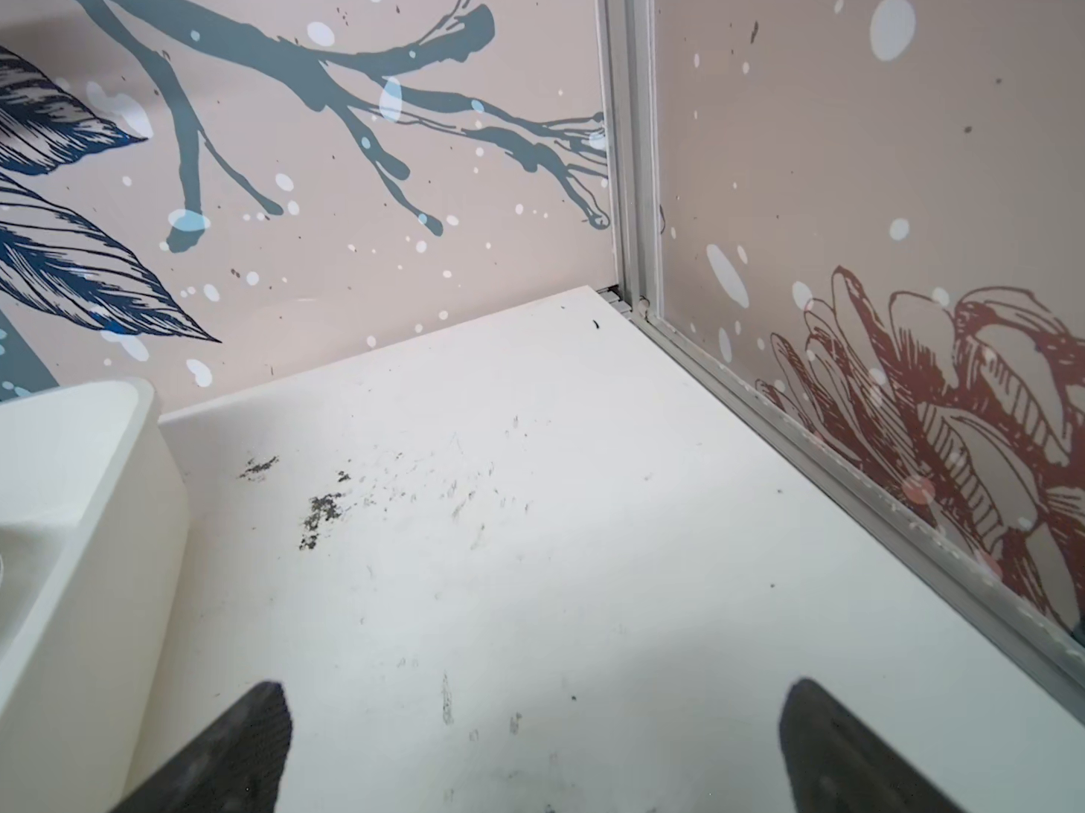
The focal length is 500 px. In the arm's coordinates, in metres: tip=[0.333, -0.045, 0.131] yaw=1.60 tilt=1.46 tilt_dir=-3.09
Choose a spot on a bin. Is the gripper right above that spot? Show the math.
Bin: pixel (78, 475)
Going straight down, the gripper lands: below the image
Offset right in the image ≈ -0.324 m
Offset up in the image ≈ 0.217 m
Image right, in the arm's axes = (cos(yaw), sin(yaw)) = (cos(1.60), sin(1.60)) = (-0.029, 1.000)
Image up, in the arm's axes = (-sin(yaw), cos(yaw)) = (-1.000, -0.029)
Move = offset right × image right + offset up × image up = -0.324 × (-0.029, 1.000) + 0.217 × (-1.000, -0.029) = (-0.208, -0.330) m
New position = tip + move = (0.333, -0.045) + (-0.208, -0.330) = (0.125, -0.375) m
Distance to move = √((-0.208)² + (-0.330)²) = 0.390 m
Lined up (within 0.02 m)? 0.390 ≥ 0.02, so no
